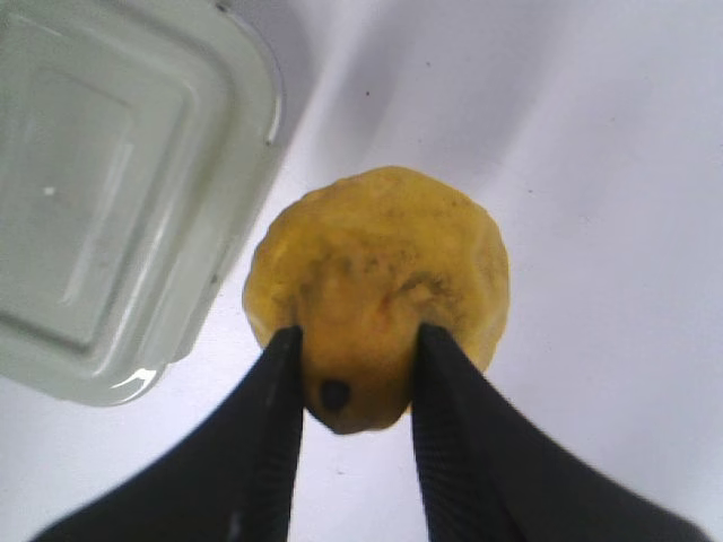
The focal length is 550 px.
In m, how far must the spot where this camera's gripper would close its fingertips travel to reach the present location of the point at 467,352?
0.03

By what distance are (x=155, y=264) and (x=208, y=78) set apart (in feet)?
0.20

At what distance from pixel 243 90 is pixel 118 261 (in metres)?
0.07

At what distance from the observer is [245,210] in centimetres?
18.1

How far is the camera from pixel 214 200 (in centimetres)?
17.5

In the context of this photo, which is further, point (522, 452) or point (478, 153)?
point (478, 153)

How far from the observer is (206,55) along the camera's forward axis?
158 mm

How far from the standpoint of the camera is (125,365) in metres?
0.19

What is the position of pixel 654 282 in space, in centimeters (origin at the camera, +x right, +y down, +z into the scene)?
(12.9, 1.4, 24.8)

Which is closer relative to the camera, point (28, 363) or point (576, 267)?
point (28, 363)

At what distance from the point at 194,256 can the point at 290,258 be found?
6.6cm

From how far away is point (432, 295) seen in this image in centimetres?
12.4

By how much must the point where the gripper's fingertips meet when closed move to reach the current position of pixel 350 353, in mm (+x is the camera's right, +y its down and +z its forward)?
(-1, -5, -11)

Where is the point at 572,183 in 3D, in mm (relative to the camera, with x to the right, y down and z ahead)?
(87, -28, 234)

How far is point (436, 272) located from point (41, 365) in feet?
0.47

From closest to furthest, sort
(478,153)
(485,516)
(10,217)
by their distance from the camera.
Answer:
(485,516) → (10,217) → (478,153)

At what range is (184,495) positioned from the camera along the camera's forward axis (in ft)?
0.21

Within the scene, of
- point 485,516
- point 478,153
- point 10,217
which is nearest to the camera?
point 485,516

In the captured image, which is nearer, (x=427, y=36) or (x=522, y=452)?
(x=522, y=452)

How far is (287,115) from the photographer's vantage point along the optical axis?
0.729ft

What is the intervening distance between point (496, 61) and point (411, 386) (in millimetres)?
150

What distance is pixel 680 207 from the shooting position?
0.24 metres

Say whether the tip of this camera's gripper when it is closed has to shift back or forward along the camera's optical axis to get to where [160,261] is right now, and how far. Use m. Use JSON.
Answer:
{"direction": "forward", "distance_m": 0.058}

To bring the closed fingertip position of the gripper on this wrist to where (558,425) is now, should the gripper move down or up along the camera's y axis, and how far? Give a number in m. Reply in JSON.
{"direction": "down", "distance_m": 0.058}

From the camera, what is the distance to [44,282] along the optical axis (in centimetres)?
18.0

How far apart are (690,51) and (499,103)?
0.250ft

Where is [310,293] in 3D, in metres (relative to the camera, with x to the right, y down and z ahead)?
(-0.012, 0.009, 0.120)
